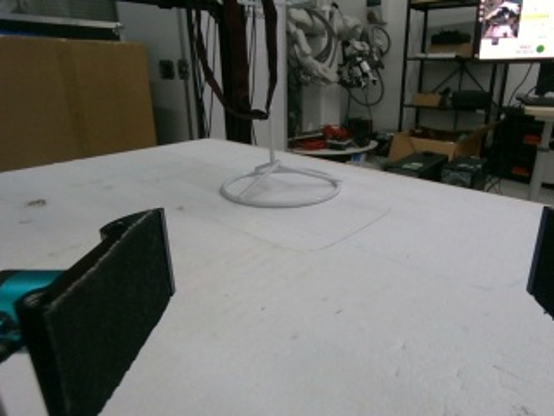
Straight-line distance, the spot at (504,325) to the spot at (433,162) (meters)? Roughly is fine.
approx. 1.7 m
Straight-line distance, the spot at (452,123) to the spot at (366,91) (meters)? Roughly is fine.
approx. 0.8 m
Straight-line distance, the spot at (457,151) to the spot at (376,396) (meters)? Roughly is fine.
approx. 2.5 m
